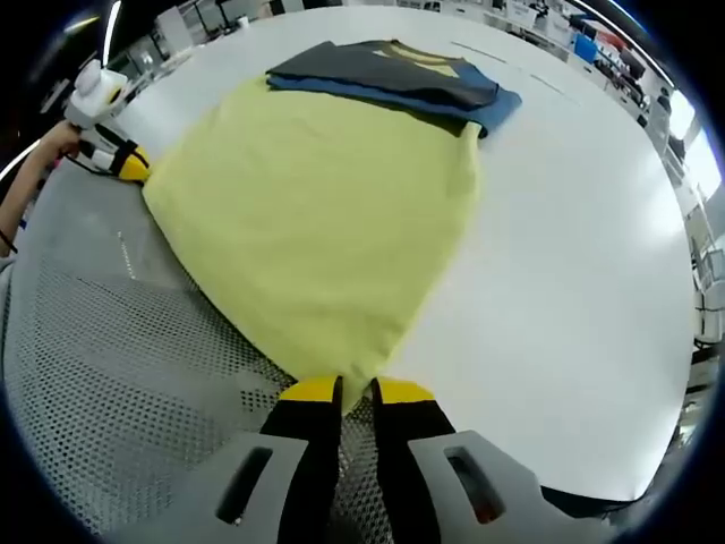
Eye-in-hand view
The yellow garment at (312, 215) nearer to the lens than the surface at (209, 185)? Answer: yes
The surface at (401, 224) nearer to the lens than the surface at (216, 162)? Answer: yes
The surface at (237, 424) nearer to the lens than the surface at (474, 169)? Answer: yes
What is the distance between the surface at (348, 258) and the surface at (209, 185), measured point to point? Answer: 6 inches
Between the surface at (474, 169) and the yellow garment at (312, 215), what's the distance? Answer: 5 inches
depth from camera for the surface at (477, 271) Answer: 5 inches
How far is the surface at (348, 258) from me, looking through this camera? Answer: 6 inches
